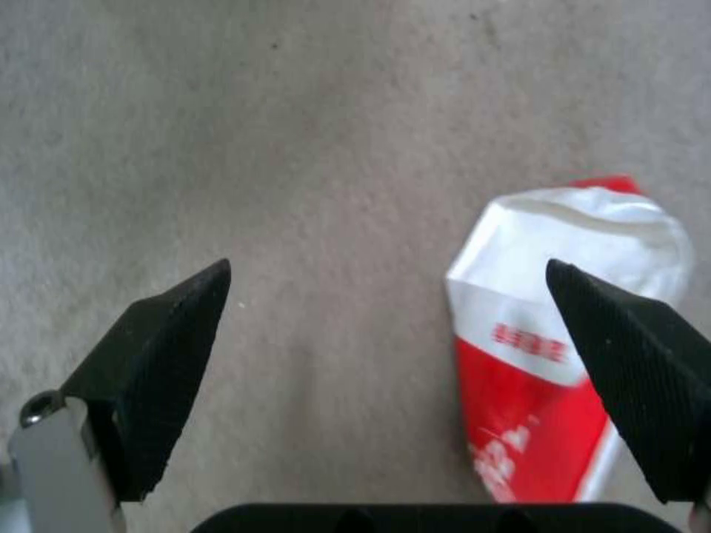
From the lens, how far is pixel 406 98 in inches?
8.74

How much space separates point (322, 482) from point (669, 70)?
29.9cm

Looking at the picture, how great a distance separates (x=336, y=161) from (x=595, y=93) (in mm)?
169

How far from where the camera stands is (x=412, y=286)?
0.672 feet

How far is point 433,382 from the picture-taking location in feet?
0.649

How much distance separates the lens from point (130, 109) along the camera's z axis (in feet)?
0.703

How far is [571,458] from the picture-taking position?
0.156 meters

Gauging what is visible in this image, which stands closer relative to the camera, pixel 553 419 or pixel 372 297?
pixel 553 419

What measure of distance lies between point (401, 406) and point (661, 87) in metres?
0.233

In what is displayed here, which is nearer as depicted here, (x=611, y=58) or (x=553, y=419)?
(x=553, y=419)

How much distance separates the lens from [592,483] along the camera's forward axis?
6.14 inches

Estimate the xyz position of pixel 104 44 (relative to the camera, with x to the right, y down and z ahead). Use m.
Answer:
(-0.154, -0.101, 0.219)

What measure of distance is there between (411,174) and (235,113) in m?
0.109

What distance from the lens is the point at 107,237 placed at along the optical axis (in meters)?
0.200

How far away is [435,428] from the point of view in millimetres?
194

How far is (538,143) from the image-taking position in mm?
214

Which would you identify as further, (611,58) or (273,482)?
(611,58)

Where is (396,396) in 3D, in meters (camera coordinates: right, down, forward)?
(0.022, 0.054, 0.196)

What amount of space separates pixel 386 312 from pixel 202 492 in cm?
11.7

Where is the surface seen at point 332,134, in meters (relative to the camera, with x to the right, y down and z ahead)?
(-0.014, -0.059, 0.217)

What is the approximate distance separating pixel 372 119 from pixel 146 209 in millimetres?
137
